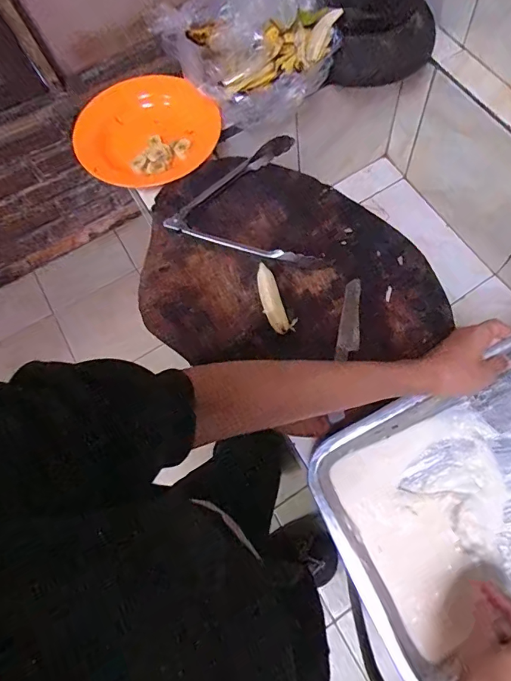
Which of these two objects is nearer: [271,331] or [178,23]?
[271,331]

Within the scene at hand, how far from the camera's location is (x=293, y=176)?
2.022 feet

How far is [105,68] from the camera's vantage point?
44.60 inches

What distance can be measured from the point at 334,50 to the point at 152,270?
1.415 ft

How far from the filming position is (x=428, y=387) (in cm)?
41.6

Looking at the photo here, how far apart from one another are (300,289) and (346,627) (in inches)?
37.57

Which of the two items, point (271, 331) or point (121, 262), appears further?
point (121, 262)

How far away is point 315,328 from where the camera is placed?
530 millimetres

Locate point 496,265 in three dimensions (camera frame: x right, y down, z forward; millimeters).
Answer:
(477, -150, 816)

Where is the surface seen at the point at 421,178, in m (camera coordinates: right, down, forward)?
(0.354, -0.346, 0.883)

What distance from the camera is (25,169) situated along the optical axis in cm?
124.1

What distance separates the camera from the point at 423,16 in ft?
2.093

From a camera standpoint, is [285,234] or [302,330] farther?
[285,234]

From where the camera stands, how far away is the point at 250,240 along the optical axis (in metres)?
0.585

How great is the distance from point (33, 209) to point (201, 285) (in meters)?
1.021

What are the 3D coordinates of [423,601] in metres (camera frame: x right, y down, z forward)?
(0.166, 0.252, 0.432)

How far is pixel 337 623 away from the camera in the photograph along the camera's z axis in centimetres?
111.2

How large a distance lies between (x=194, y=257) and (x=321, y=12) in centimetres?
41.8

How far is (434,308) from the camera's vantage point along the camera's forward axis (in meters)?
0.516

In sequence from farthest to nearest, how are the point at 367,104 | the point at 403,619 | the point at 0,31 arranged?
1. the point at 0,31
2. the point at 367,104
3. the point at 403,619

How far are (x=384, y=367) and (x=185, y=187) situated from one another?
0.385 m

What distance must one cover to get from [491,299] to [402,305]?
417 millimetres

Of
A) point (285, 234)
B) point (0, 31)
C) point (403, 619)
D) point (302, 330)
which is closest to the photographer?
point (403, 619)
